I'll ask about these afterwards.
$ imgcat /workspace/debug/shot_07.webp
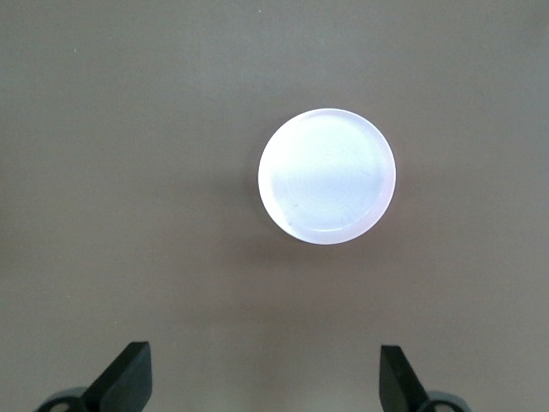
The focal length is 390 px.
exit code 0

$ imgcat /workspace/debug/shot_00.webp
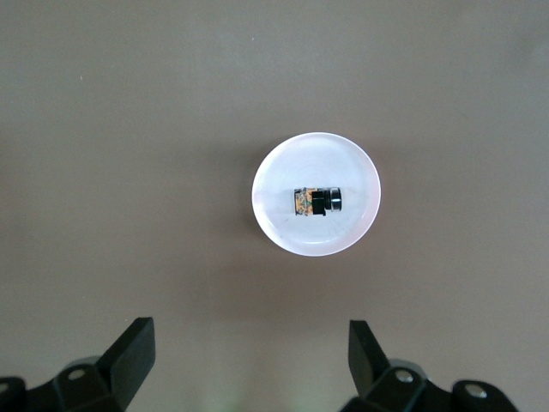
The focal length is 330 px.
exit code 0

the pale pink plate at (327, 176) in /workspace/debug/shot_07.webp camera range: 53.8 cm.
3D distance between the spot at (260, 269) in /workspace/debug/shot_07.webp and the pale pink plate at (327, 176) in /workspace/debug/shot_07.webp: 16.9 cm.
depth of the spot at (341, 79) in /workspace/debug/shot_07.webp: 51.1 cm.
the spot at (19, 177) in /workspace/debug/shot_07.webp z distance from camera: 55.7 cm.
